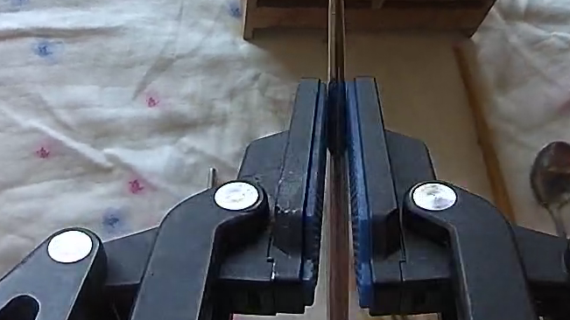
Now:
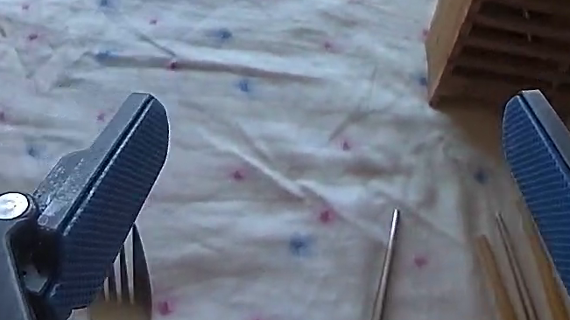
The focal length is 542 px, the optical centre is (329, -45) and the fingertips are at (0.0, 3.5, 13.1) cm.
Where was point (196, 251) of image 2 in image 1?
[13, 243]
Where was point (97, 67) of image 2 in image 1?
out of view
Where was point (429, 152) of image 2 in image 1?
[244, 94]
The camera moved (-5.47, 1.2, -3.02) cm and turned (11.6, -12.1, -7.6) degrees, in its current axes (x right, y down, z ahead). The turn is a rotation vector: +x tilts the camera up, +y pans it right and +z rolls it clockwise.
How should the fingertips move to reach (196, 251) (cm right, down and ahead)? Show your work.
In image 1: (13, 243)
Lens distortion: too large to triangulate
Depth ≈ 20.6 cm
Right of the camera ≈ -5.8 cm
Down from the camera ≈ 12.9 cm
Offset = (right, down, depth) − fingertips = (-5.8, 12.9, 20.6) − (0.0, 3.5, 13.1) = (-5.8, 9.4, 7.5) cm
Is that point where the fingertips would close? no
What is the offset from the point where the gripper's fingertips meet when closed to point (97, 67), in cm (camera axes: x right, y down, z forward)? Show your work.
In image 1: out of view, so can't triangulate
Depth ≈ 27.8 cm
Right of the camera ≈ -12.9 cm
Down from the camera ≈ 6.2 cm
Offset = (right, down, depth) − fingertips = (-12.9, 6.2, 27.8) − (0.0, 3.5, 13.1) = (-12.9, 2.7, 14.7) cm
Is that point where the fingertips would close? no
